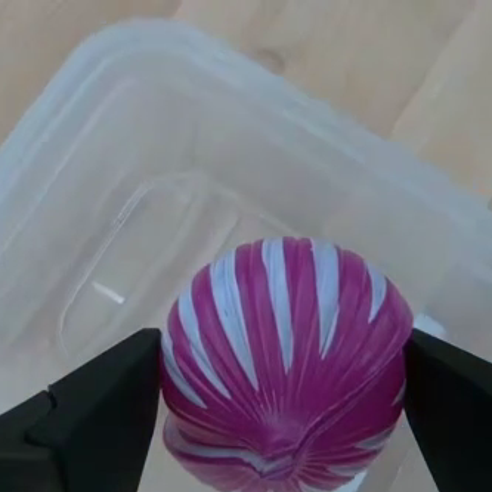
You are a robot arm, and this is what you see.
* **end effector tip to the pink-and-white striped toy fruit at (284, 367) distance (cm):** 2.2
